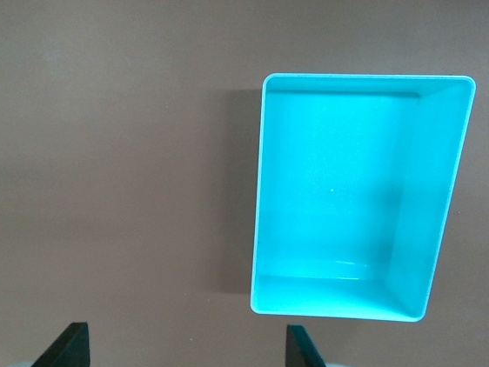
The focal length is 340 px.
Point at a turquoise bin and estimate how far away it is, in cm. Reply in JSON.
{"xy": [341, 300], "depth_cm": 50.1}
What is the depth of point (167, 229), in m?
0.562
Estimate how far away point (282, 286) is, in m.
0.539
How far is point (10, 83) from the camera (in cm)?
51.6
